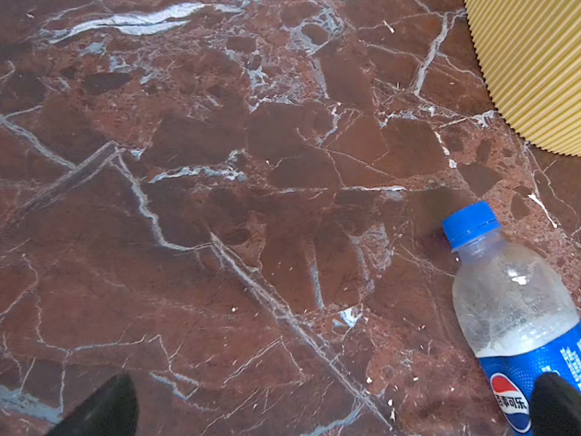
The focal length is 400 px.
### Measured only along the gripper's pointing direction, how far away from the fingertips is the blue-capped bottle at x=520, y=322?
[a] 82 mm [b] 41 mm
[a] 82 mm

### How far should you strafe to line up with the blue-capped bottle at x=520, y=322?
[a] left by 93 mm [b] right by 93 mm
[b] right by 93 mm

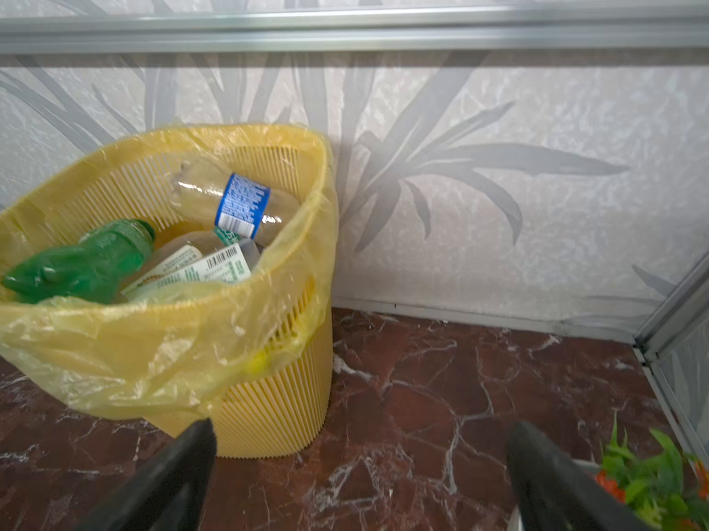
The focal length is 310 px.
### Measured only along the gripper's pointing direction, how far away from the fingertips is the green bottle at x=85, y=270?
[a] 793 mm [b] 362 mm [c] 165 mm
[c] 165 mm

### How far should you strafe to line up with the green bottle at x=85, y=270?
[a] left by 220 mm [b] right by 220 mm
[a] left by 220 mm

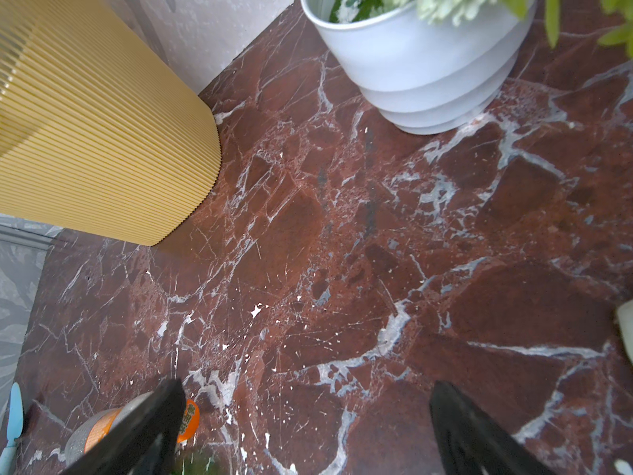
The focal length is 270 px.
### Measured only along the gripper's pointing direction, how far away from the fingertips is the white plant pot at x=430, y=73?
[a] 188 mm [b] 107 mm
[b] 107 mm

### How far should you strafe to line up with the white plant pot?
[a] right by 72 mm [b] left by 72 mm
[a] right by 72 mm

